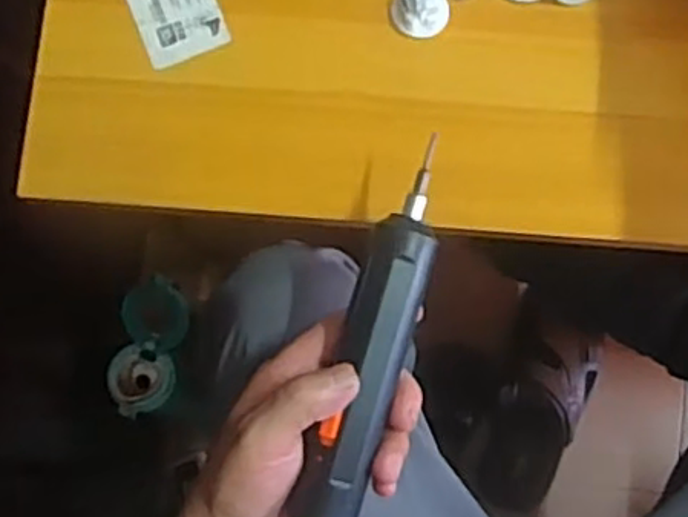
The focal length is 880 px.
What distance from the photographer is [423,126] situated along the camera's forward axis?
0.526m

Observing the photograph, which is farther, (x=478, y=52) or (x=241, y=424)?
(x=478, y=52)

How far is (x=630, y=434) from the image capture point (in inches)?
37.73

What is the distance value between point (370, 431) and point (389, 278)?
79 millimetres

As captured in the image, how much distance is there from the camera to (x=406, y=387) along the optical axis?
0.457m

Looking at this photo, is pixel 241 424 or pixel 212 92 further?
pixel 212 92

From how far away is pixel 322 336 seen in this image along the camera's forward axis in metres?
0.476

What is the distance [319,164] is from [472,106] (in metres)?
0.097

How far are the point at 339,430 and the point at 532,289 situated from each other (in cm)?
50.4

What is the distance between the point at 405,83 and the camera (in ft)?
1.752

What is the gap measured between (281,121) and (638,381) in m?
0.609

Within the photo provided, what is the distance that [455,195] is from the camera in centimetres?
51.4

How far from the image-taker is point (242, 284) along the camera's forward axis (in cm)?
52.9

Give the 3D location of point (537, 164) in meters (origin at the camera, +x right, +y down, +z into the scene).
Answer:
(0.114, -0.055, 0.513)

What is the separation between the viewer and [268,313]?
51.5 cm

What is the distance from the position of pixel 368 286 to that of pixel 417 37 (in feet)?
0.550

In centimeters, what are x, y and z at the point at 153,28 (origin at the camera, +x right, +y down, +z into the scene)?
(-11.1, -13.5, 55.8)

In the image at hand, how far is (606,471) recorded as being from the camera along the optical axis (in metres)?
0.954

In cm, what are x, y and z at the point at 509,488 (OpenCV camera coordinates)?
(17.8, 24.7, 91.4)

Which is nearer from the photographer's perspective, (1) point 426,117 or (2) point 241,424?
(2) point 241,424

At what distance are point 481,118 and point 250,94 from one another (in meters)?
0.138
